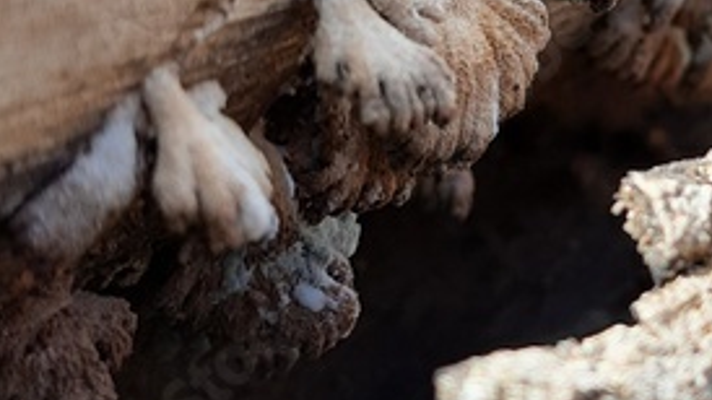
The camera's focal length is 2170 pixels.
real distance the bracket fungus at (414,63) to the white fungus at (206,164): 2cm
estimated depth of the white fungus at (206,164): 17cm
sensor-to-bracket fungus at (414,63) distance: 18cm
